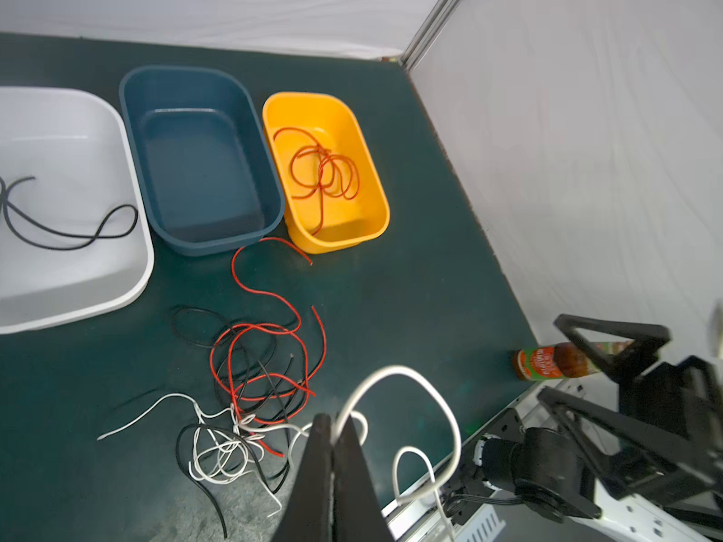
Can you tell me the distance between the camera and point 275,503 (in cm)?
35.7

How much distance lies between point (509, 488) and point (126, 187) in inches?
24.94

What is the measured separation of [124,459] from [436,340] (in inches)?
17.76

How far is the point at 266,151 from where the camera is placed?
410 mm

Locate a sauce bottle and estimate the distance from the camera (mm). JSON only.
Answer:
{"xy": [547, 362], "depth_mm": 547}

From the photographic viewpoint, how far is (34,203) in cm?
31.0

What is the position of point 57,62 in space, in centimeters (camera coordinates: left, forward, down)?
(42.3, 36.8, -27.2)

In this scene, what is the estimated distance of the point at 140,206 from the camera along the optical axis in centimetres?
31.1

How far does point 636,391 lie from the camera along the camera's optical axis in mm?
304

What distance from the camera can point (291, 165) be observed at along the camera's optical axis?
1.621ft

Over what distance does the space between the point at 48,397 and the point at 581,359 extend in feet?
2.275

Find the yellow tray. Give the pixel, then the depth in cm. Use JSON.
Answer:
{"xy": [383, 211], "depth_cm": 49.0}

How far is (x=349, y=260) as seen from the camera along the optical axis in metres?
0.503

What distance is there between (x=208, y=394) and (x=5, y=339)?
0.682 ft

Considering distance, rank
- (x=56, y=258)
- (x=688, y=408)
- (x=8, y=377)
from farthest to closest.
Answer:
(x=56, y=258) → (x=8, y=377) → (x=688, y=408)

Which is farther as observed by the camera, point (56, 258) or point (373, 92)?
point (373, 92)

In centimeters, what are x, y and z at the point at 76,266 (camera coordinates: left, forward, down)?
(33.0, 31.7, -0.5)

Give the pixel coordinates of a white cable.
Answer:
(397,371)

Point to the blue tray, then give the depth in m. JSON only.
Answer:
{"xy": [124, 94], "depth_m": 0.336}

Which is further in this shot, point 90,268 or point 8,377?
point 90,268

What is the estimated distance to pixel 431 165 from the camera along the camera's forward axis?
67.5cm
